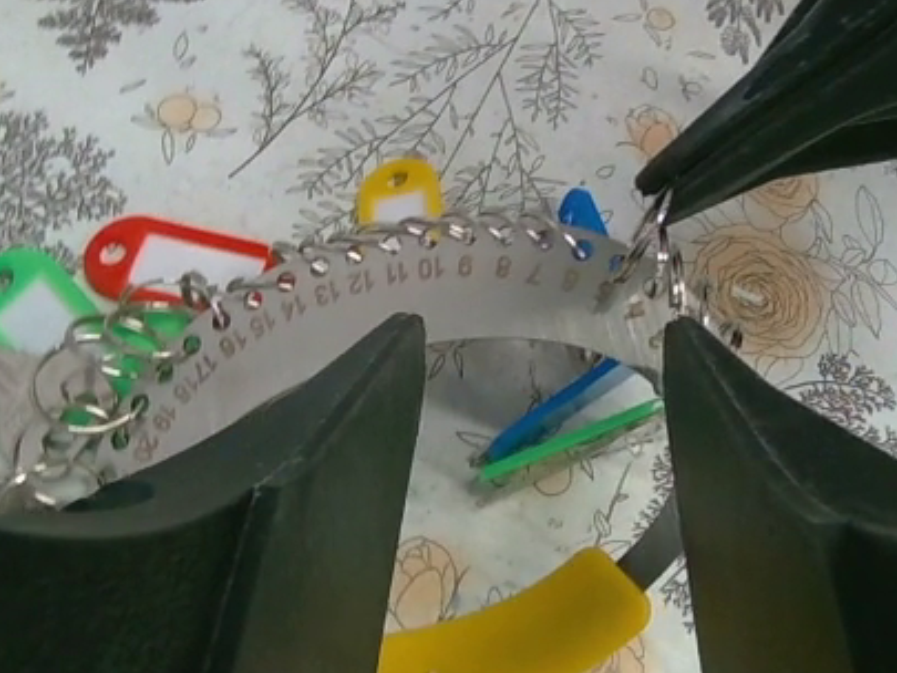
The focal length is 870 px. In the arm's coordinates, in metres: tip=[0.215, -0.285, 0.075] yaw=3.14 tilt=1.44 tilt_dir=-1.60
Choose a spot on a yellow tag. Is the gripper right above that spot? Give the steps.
Yellow tag: pixel (401, 189)
Going straight down, the gripper lands at: (488, 440)
Offset right in the image ≈ -0.026 m
Offset up in the image ≈ 0.062 m
Image right, in the arm's axes = (cos(yaw), sin(yaw)) = (cos(3.14), sin(3.14)) = (-1.000, 0.002)
Image up, in the arm's axes = (-sin(yaw), cos(yaw)) = (-0.002, -1.000)
Move = offset right * image right + offset up * image up = -0.026 * (-1.000, 0.002) + 0.062 * (-0.002, -1.000) = (0.026, -0.062) m
Target = tip + move = (0.215, -0.285) + (0.026, -0.062) = (0.241, -0.347) m
Length of the move = sqrt(0.026^2 + (-0.062)^2) = 0.067 m
Lined up (within 0.02 m)? 0.067 >= 0.02, so no
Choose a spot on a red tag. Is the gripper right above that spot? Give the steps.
Red tag: pixel (136, 251)
Going straight down, the gripper lands at: (488, 440)
Offset right in the image ≈ -0.086 m
Offset up in the image ≈ 0.040 m
Image right, in the arm's axes = (cos(yaw), sin(yaw)) = (cos(3.14), sin(3.14)) = (-1.000, 0.002)
Image up, in the arm's axes = (-sin(yaw), cos(yaw)) = (-0.002, -1.000)
Move = offset right * image right + offset up * image up = -0.086 * (-1.000, 0.002) + 0.040 * (-0.002, -1.000) = (0.086, -0.040) m
Target = tip + move = (0.215, -0.285) + (0.086, -0.040) = (0.301, -0.325) m
Length of the move = sqrt(0.086^2 + (-0.040)^2) = 0.095 m
Lined up (within 0.02 m)? 0.095 >= 0.02, so no
